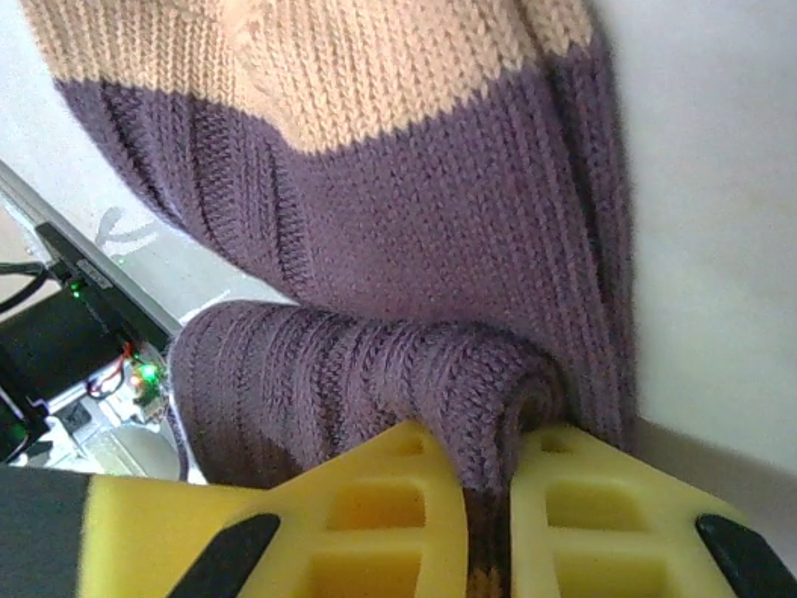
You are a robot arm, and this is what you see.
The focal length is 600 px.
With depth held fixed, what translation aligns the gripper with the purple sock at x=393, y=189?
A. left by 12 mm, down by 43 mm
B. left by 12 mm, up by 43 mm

B

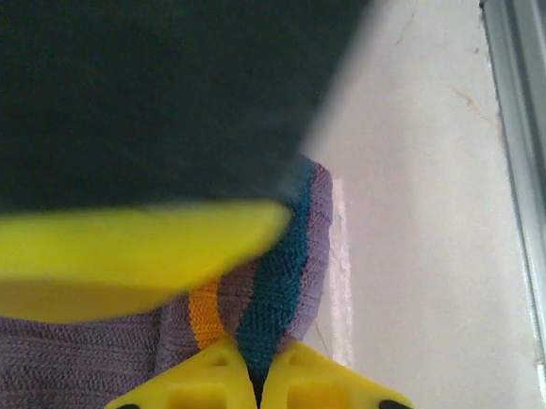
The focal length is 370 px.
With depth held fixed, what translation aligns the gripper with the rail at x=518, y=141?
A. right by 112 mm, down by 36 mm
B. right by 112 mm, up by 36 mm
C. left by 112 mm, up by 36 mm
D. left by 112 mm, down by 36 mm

B

